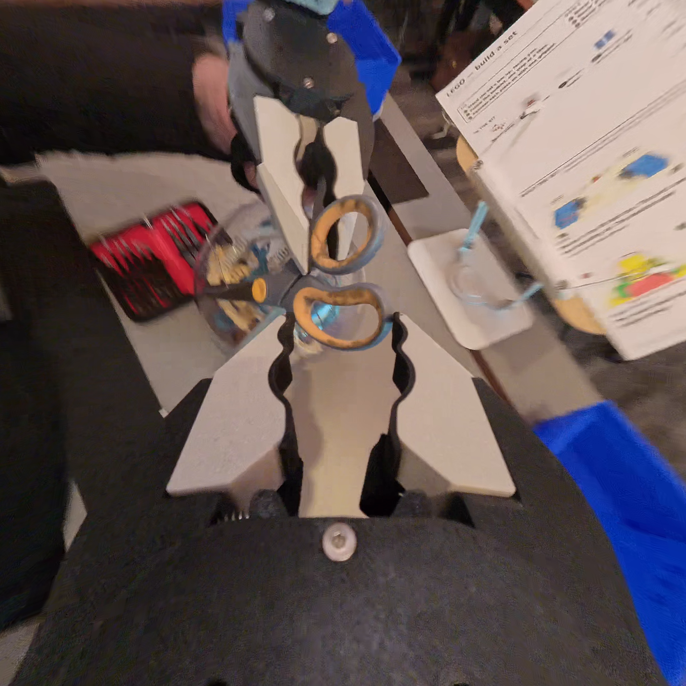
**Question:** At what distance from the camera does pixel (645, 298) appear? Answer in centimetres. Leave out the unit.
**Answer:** 30.7

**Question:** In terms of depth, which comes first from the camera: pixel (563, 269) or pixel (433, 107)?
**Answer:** pixel (563, 269)

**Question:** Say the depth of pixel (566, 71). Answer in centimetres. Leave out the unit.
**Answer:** 34.5

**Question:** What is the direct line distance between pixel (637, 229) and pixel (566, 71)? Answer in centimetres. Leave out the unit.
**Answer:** 21.1

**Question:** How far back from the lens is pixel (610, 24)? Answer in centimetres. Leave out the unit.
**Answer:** 32.4

